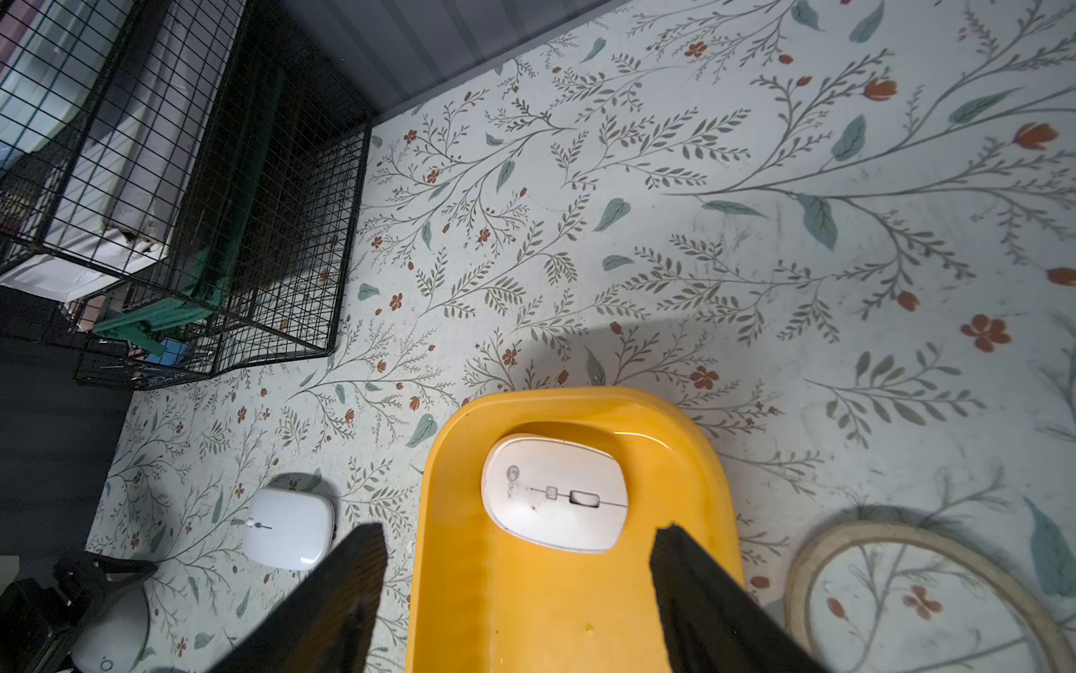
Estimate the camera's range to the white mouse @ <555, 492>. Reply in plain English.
Close to 224 mm.

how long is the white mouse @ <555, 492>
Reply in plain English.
That's around 91 mm.

